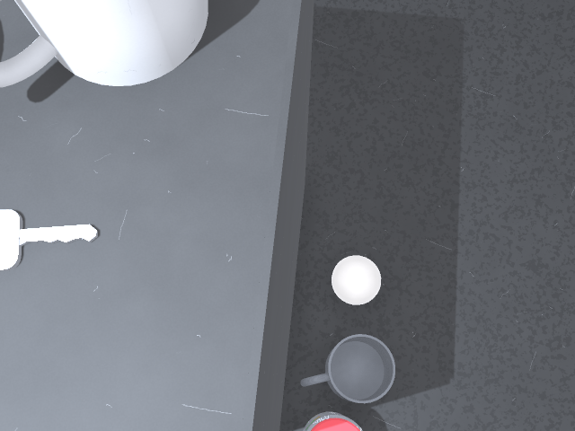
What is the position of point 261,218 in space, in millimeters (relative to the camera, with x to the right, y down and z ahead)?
(-11, 1, 259)

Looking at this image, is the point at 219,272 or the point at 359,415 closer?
the point at 219,272

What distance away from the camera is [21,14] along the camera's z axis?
287 millimetres

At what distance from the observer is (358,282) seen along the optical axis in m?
0.810

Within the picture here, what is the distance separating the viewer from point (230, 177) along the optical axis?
264 millimetres

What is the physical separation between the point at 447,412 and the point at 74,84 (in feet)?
2.343

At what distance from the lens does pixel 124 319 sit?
24.7 centimetres

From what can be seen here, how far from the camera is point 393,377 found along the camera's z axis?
2.498 feet

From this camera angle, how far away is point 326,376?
772 mm

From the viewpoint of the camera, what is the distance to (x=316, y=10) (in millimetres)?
1004

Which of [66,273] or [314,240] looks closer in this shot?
[66,273]

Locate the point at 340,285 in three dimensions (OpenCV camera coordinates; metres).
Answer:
(0.071, 0.095, 0.821)

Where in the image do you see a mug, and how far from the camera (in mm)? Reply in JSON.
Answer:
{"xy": [358, 369], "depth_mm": 841}

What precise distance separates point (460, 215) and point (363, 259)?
180 millimetres

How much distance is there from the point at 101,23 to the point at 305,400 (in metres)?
0.693

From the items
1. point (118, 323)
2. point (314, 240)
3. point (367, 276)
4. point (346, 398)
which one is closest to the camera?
point (118, 323)

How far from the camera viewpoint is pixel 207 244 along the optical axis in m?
0.256

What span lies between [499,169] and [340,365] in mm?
381
